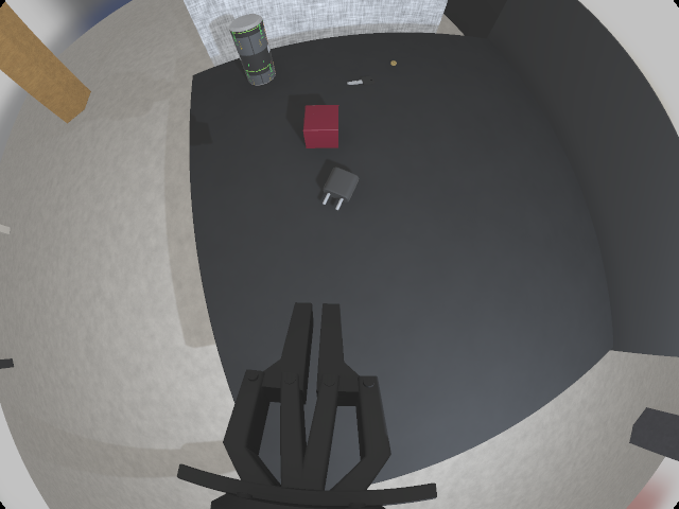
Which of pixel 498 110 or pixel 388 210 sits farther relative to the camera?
pixel 498 110

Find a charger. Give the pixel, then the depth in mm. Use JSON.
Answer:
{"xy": [340, 186], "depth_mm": 336}

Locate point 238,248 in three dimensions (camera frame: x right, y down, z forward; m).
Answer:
(-0.140, -0.008, 0.343)

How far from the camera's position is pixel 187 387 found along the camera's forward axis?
94.6cm

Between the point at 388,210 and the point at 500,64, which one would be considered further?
the point at 500,64

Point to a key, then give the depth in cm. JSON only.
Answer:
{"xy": [363, 81], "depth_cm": 39.0}

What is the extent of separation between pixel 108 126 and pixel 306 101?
1.88 meters

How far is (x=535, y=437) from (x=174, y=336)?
76.82 inches

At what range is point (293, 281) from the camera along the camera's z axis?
337 mm

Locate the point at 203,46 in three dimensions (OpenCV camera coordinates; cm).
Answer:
(-98.6, -150.7, 127.9)

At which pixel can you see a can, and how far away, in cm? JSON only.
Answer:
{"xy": [253, 48], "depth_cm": 30.0}

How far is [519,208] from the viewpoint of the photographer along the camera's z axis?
14.17 inches

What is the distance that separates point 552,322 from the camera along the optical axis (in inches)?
12.99

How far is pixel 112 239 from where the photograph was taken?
1049mm

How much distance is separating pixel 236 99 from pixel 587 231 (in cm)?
72.4

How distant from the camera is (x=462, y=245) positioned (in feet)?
1.14

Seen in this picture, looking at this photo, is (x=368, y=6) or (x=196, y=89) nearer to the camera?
(x=196, y=89)

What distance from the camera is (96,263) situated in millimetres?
1026

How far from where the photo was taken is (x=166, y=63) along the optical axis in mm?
1261

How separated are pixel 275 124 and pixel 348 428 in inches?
18.48

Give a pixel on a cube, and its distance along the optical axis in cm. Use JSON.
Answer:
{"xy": [320, 126], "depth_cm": 32.2}
